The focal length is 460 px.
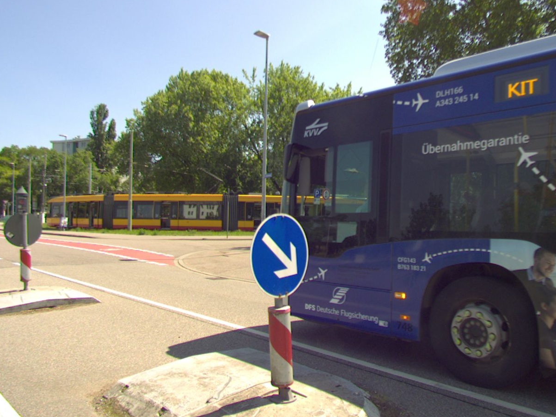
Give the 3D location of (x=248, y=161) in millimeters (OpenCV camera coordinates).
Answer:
(-3966, -6231, 63133)

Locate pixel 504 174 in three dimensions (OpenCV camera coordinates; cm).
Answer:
(194, -29, 382)

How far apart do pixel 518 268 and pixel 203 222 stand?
36.6 meters

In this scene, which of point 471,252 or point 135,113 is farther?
point 135,113

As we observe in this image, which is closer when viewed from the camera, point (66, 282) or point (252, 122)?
point (66, 282)

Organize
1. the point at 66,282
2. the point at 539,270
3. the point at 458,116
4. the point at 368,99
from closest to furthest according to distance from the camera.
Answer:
the point at 539,270 < the point at 458,116 < the point at 368,99 < the point at 66,282

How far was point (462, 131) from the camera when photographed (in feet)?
13.4

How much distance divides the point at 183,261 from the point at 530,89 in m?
14.4

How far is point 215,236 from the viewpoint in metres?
33.6

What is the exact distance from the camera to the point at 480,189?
3.91m

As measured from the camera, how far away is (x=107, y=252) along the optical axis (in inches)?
788

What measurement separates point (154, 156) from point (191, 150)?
11.8 m

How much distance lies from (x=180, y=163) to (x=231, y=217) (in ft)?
73.4

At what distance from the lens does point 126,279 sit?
456 inches

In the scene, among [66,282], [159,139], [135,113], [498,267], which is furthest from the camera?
[135,113]

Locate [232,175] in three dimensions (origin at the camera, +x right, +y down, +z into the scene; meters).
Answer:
(-5.17, -3.69, 53.15)

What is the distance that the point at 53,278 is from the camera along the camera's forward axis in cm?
1138

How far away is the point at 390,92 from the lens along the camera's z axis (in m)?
4.54

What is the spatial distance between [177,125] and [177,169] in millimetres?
6073

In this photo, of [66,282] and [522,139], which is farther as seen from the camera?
[66,282]

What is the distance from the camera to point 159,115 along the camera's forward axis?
5338 centimetres

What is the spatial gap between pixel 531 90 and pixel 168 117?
176 ft

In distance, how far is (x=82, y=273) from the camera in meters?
12.5
